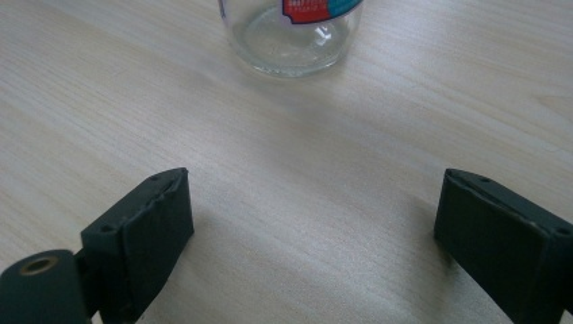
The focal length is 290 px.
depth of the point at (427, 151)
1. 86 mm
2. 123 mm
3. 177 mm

2.

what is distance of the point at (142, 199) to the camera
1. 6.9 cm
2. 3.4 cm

1.

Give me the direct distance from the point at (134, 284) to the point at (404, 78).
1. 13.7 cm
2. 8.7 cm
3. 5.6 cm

1.

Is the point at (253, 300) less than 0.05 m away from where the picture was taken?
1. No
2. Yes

1.

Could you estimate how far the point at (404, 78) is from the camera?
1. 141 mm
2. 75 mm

1.

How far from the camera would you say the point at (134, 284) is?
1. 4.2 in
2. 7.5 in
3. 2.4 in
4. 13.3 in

3.

